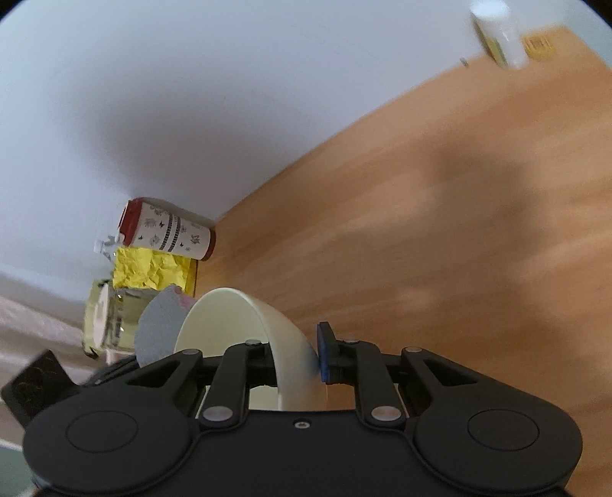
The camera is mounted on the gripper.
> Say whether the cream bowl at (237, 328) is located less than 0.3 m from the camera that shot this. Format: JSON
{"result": true}
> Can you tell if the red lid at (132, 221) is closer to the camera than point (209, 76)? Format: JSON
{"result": false}
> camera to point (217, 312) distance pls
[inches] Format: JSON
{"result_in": 6.5}
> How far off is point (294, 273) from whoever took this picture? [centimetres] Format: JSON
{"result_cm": 36.0}
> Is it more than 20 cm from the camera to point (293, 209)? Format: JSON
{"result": true}
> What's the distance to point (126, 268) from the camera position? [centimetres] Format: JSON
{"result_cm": 53.1}
